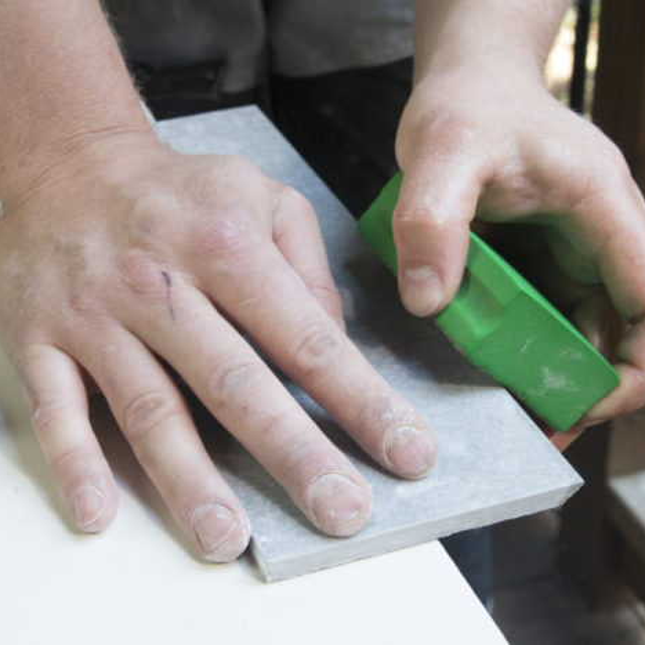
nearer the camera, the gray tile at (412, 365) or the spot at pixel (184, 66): the gray tile at (412, 365)
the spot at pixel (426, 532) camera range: 51.7 centimeters
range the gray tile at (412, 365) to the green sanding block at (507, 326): 5.0 centimeters
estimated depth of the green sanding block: 56.0 centimeters
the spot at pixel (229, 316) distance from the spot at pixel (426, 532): 12.9 centimeters
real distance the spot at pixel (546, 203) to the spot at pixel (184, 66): 29.8 centimeters
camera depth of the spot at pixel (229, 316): 58.7 centimeters
